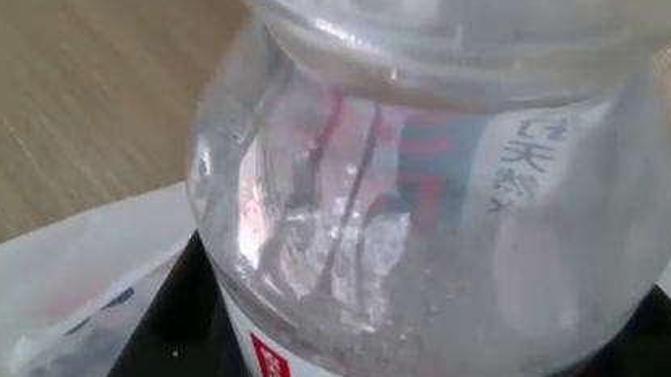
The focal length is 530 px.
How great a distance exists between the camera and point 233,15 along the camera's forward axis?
33.5 cm

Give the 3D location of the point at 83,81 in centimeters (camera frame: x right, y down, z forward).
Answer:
(-14.0, -5.9, 29.0)

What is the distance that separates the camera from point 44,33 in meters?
0.312

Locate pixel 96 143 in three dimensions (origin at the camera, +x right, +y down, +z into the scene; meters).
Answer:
(-0.121, -0.023, 0.265)

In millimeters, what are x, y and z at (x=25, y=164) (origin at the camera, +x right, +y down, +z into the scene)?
(-151, -12, 254)

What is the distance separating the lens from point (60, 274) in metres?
0.162

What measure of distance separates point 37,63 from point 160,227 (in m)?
0.186

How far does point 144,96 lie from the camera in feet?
0.941

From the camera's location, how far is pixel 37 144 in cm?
26.1

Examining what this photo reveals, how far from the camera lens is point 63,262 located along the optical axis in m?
0.161

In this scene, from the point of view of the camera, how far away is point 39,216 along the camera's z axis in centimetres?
23.7

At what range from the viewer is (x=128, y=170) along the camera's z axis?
256mm

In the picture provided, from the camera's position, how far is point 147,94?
0.288m

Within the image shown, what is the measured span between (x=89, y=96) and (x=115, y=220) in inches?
5.67
